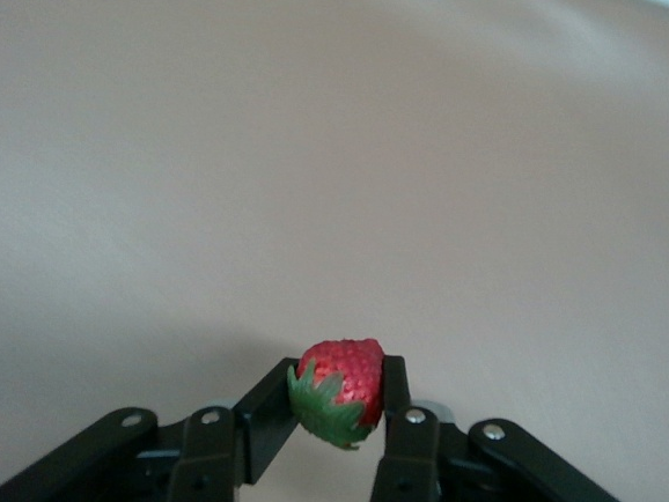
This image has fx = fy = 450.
[INFO] the strawberry physical width: 2.7 cm
